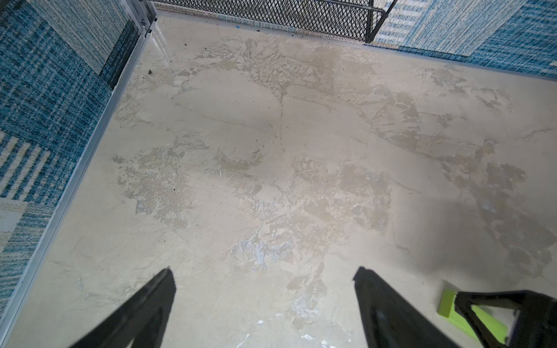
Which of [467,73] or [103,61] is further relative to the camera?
[467,73]

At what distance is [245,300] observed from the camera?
228 millimetres

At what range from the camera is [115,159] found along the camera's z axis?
0.902 feet

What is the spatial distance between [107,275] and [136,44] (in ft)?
1.122

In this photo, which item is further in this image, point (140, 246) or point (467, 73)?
point (467, 73)

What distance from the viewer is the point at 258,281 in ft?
0.766

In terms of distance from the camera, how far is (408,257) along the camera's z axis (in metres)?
0.249

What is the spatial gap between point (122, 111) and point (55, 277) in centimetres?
21.6

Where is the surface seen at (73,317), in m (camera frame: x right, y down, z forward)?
(-0.222, 0.154, 0.216)

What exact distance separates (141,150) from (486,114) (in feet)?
1.795

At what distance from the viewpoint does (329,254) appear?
24.6cm

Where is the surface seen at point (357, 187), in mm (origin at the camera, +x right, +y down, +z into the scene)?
(118, 23, 273)

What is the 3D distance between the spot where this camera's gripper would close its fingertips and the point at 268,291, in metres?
0.160

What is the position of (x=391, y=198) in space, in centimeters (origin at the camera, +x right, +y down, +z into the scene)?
(16.5, 3.7, 27.1)

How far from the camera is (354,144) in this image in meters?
0.293

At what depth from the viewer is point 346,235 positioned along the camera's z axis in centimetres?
25.4

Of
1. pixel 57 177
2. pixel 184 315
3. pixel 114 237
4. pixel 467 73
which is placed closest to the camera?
pixel 184 315

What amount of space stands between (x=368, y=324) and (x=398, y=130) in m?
0.291

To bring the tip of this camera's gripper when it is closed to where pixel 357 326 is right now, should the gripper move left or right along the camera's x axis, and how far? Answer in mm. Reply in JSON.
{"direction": "right", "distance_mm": 98}

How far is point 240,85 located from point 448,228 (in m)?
0.359

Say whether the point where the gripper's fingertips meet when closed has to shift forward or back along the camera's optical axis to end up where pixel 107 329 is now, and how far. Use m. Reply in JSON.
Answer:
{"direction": "back", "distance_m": 0.034}

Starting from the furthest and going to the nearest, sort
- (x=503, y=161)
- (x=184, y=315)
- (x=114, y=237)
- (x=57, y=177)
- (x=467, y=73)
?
(x=467, y=73) > (x=503, y=161) > (x=57, y=177) > (x=114, y=237) > (x=184, y=315)

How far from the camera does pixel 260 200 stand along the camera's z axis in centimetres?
26.2

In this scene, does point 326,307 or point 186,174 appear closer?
point 326,307

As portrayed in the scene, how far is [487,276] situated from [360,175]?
0.193m

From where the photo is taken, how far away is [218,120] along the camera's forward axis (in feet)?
0.970

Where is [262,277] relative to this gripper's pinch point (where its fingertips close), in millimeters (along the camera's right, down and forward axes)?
(-13, 71, 140)
